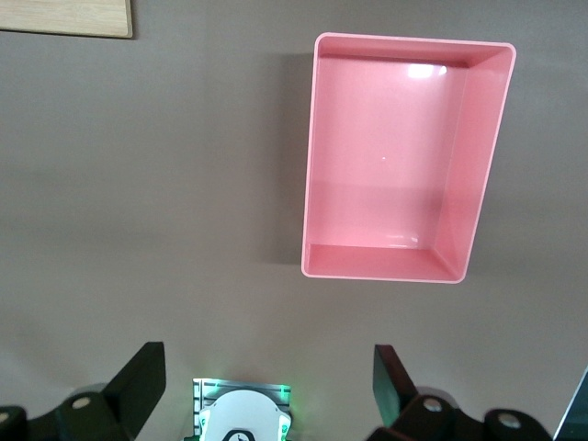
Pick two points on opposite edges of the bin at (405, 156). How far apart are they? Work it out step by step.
True size: about 32.0 cm
Opposite edges: (401, 280), (415, 38)
Apparent size = sqrt((415 - 401)^2 + (280 - 38)^2) = 242 px
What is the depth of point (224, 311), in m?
0.653
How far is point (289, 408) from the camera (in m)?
0.728
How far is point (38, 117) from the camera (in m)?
0.542
